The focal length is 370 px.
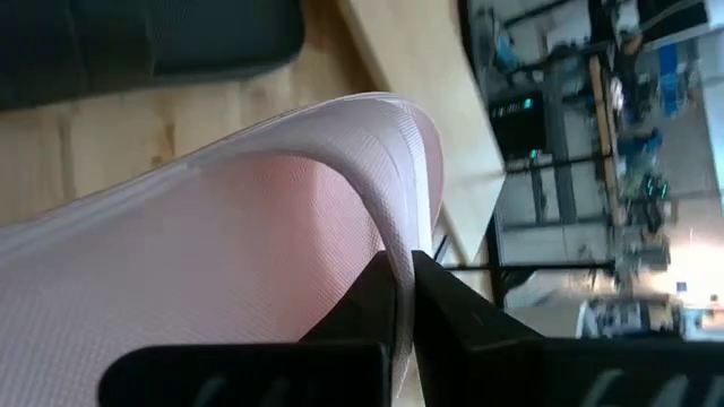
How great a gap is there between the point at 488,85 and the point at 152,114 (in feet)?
11.173

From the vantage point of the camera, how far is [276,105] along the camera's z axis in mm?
276

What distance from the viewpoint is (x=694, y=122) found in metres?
3.218

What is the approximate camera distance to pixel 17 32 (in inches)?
5.33

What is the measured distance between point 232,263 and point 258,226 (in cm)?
1.6

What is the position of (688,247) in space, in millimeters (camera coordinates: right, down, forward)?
(2834, 384, 3227)

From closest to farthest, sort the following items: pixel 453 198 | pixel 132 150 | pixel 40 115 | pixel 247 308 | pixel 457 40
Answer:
pixel 247 308 → pixel 40 115 → pixel 132 150 → pixel 453 198 → pixel 457 40

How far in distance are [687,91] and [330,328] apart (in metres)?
4.378

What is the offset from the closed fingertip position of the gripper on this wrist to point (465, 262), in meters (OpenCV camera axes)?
(0.096, 0.048, 0.301)

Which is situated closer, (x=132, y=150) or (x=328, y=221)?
(x=328, y=221)

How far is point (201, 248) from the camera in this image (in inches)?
5.20

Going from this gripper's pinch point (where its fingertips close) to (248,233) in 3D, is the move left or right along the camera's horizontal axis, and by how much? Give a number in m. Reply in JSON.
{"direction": "left", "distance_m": 0.056}

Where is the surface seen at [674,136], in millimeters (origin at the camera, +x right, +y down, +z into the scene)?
(2751, -612, 3272)

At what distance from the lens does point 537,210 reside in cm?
342.3

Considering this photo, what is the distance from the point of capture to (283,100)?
28.1 centimetres

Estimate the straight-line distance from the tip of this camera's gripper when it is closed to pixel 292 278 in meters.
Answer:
0.052

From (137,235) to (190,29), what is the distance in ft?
0.403

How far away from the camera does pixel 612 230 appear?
3161 millimetres

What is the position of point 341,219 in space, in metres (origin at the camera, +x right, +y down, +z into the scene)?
(-0.011, 0.006, 0.145)

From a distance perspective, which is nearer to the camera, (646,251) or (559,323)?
(559,323)

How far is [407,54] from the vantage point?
34.9cm

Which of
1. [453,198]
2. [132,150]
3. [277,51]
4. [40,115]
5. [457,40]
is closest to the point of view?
[40,115]

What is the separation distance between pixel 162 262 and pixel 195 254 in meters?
0.011

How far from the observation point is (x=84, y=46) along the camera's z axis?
0.503 ft

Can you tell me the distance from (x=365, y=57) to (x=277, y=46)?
89 mm

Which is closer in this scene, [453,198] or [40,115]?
[40,115]

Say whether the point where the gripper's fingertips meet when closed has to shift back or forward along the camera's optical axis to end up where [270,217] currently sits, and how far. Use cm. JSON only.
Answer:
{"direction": "forward", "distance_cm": 3.0}
